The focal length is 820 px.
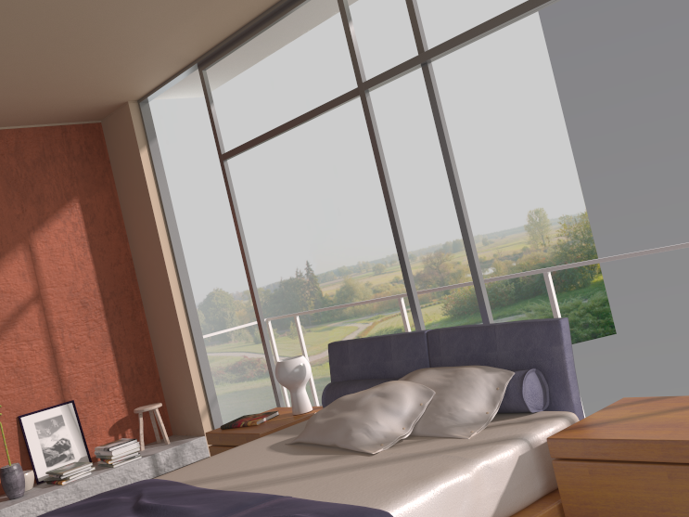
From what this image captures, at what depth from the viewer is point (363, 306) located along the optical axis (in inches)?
939

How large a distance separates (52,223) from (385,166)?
340cm

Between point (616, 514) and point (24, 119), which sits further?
point (24, 119)

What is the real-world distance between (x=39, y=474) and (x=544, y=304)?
19.2 meters

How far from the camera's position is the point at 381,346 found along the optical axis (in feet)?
14.9

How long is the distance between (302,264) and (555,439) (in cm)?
2081

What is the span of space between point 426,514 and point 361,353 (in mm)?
1864

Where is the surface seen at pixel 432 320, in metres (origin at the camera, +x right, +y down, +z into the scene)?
(2.55, 1.80, 23.84)

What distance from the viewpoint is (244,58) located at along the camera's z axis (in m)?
6.46

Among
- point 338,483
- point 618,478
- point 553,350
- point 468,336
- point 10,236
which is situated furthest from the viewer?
point 10,236

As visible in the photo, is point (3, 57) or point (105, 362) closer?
point (3, 57)

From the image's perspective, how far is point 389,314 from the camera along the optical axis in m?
23.8

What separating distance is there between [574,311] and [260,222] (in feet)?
31.0

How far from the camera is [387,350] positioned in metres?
4.50

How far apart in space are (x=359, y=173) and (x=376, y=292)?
351 centimetres

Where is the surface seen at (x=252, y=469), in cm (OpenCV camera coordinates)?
(-42, 97, 380)

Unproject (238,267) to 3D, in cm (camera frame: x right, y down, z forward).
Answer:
(-307, 27, 2383)

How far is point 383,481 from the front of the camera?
308cm

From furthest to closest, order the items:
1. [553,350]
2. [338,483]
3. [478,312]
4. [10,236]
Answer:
[478,312] > [10,236] > [553,350] > [338,483]

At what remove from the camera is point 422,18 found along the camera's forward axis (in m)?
24.0

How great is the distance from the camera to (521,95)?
23.9 m

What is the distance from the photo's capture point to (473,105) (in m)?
23.9
